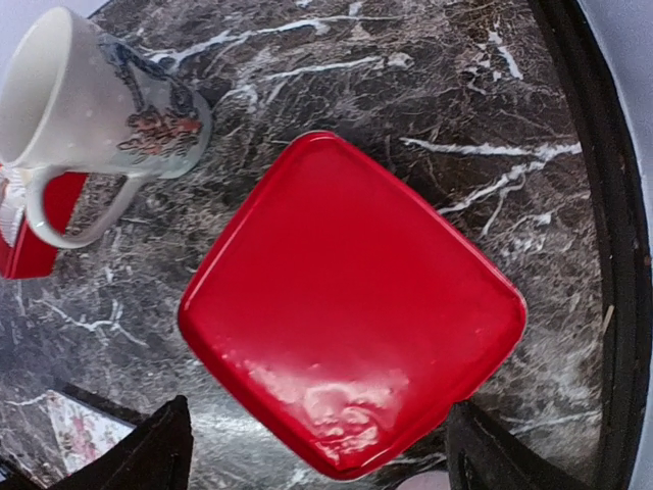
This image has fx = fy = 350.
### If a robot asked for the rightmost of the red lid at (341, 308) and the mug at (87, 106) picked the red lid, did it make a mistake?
no

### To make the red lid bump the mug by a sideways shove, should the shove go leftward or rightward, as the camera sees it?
leftward

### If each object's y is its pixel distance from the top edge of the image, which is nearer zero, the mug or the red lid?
the mug

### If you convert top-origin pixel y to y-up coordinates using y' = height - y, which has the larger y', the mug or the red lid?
the mug

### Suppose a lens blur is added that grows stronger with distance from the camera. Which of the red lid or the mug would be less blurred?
the mug

